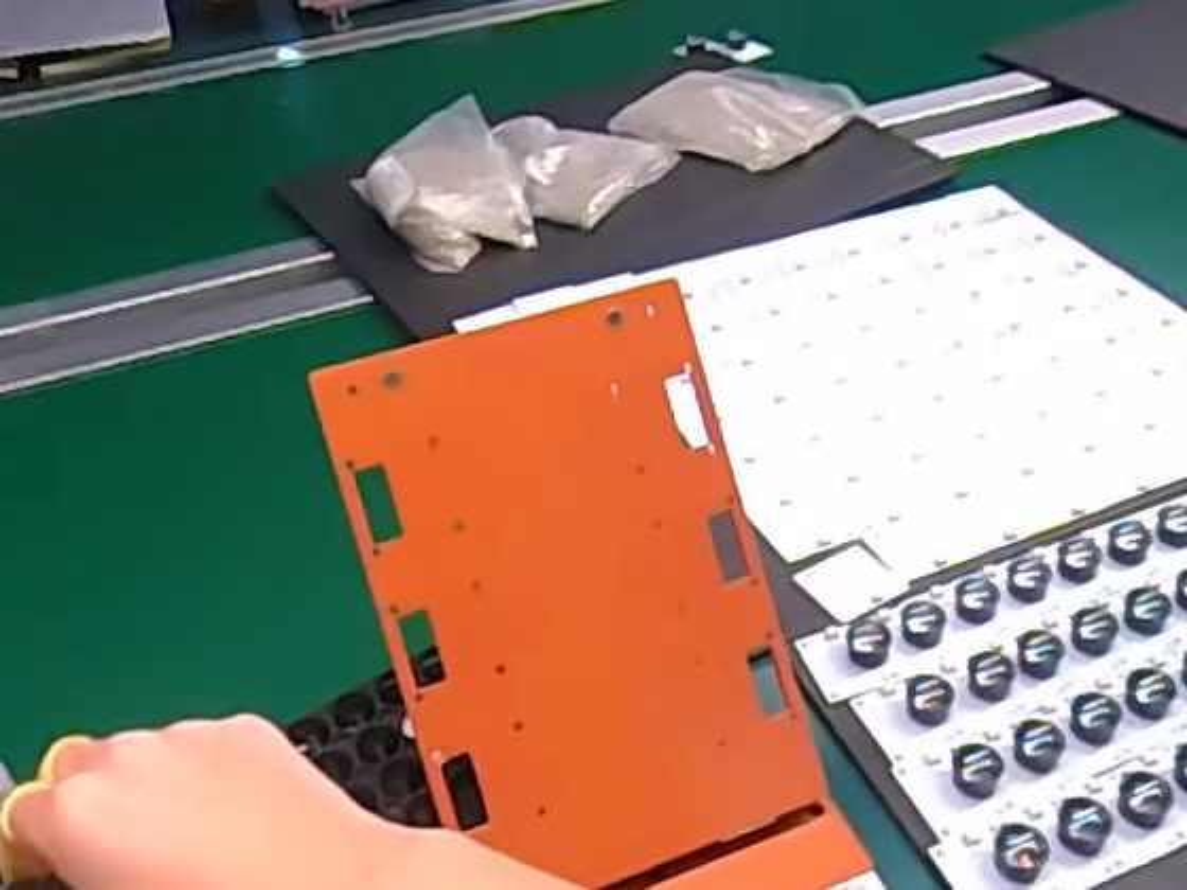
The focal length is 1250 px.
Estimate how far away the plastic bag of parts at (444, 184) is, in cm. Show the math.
Edges: (447, 105), (533, 248)
True size ~ 13.7 cm
Size in pixels = sqrt((533 - 447)**2 + (248 - 105)**2) = 167 px
Distance = focal length * true size / size in pixels = 1250 * 13.7 / 167 = 102.5 cm
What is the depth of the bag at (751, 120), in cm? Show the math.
Edges: (608, 128), (864, 105)
True size ~ 23.4 cm
Size in pixels = sqrt((864 - 608)**2 + (128 - 105)**2) = 257 px
Distance = focal length * true size / size in pixels = 1250 * 23.4 / 257 = 113.8 cm
